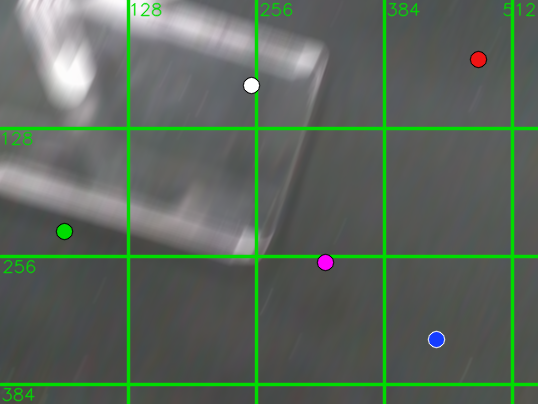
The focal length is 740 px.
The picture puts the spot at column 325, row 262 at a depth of 0.305m.
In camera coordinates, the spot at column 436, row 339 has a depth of 0.298m.
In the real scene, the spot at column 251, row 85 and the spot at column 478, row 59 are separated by 0.107m, point to point.
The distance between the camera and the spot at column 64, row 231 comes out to 0.300m.
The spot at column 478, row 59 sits 0.342m from the camera.
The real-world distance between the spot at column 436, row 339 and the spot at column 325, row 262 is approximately 0.054m.
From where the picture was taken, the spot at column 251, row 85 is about 0.326m away.
